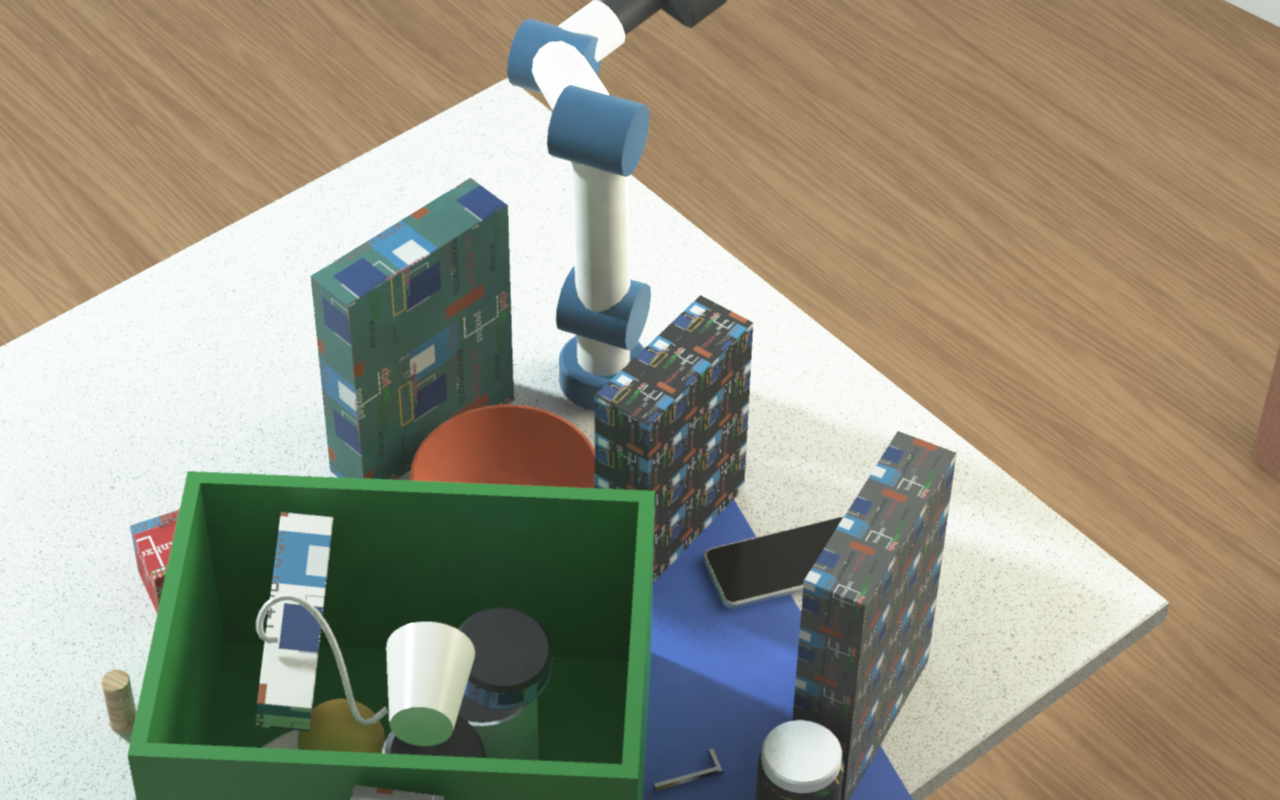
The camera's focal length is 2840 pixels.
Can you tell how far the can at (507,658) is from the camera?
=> That's 238 centimetres.
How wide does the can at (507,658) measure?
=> 7 centimetres
